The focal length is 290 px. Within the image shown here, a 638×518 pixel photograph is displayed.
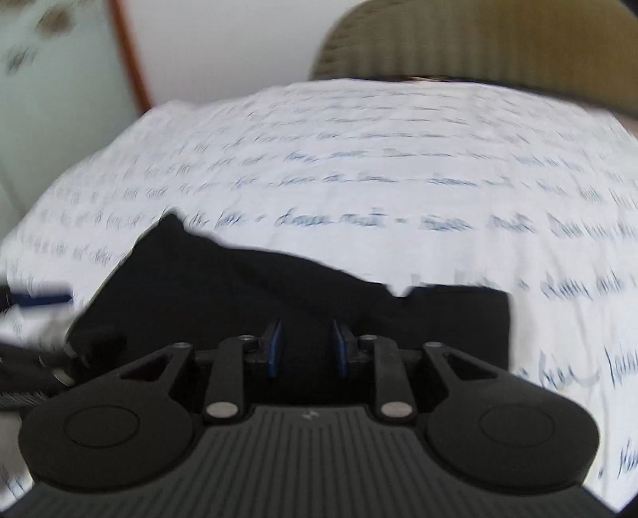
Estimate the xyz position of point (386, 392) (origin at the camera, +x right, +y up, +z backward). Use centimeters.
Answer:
(1.9, -3.3, -6.3)

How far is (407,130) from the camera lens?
383 mm

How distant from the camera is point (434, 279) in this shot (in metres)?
0.19

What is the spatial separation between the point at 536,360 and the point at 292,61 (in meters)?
1.12

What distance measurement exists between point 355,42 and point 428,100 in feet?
1.80

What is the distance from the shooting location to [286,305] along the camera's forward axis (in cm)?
16.4

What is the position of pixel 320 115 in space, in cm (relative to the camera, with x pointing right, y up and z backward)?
(2.2, 23.9, -48.4)

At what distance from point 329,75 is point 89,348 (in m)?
1.05

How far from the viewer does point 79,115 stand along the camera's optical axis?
786 mm

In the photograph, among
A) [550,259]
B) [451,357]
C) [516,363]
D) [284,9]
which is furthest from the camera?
[284,9]

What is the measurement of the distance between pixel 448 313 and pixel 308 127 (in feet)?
1.31

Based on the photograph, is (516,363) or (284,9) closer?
(516,363)

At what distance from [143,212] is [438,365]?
15.57 inches

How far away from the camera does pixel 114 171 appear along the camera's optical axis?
1.737ft

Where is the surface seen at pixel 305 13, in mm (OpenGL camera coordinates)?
(-9, 832, -791)

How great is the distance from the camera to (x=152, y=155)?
540 mm

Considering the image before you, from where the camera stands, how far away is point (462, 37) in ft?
2.29

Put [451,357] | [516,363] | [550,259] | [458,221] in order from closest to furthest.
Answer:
[451,357] < [516,363] < [550,259] < [458,221]

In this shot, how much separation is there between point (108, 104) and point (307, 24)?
2.825 feet

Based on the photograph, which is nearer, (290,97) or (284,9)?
(290,97)

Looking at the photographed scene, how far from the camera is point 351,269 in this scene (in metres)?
0.21

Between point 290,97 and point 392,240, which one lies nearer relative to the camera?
point 392,240

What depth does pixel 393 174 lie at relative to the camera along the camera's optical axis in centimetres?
29.7
